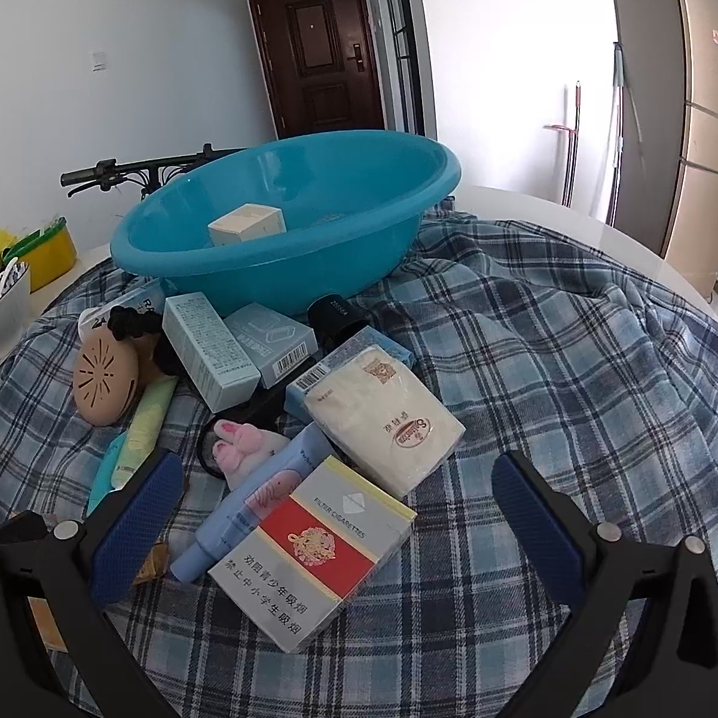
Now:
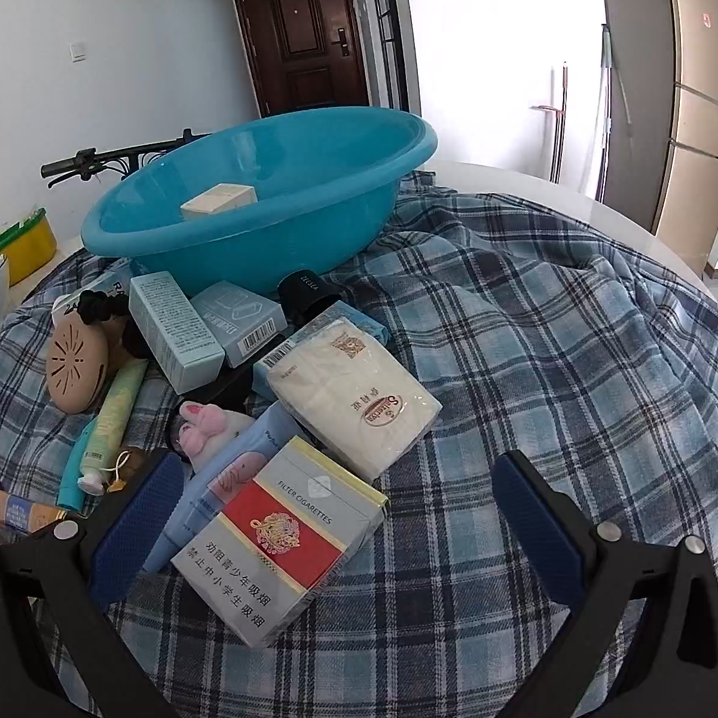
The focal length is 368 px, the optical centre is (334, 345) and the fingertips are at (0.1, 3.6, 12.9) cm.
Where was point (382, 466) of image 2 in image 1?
[411, 484]
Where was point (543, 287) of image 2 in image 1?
[559, 315]
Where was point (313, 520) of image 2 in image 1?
[347, 535]
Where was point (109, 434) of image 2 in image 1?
[141, 449]
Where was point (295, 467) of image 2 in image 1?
[329, 485]
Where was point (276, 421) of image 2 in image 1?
[311, 441]
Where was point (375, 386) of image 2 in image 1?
[405, 410]
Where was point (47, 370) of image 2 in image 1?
[74, 382]
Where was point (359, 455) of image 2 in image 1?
[390, 474]
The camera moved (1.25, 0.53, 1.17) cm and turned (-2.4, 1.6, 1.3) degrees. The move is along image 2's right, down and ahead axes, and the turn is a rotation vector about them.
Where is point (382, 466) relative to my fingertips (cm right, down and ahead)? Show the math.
Match in image 1: (411, 484)
Lens distortion: too large to triangulate
Depth ≈ 15.8 cm
Right of the camera ≈ 2.1 cm
Down from the camera ≈ 5.4 cm
Offset = (right, down, depth) - fingertips = (2.1, 5.4, 15.8) - (0.1, 3.6, 12.9) = (2.0, 1.8, 2.9) cm
Between the fingers? no
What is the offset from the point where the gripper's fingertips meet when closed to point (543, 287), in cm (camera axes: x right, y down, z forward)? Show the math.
Match in image 1: (559, 315)
Lens distortion: too large to triangulate
Depth ≈ 23.3 cm
Right of the camera ≈ 15.1 cm
Down from the camera ≈ -4.2 cm
Offset = (right, down, depth) - fingertips = (15.1, -4.2, 23.3) - (0.1, 3.6, 12.9) = (15.0, -7.8, 10.4) cm
Between the fingers? no
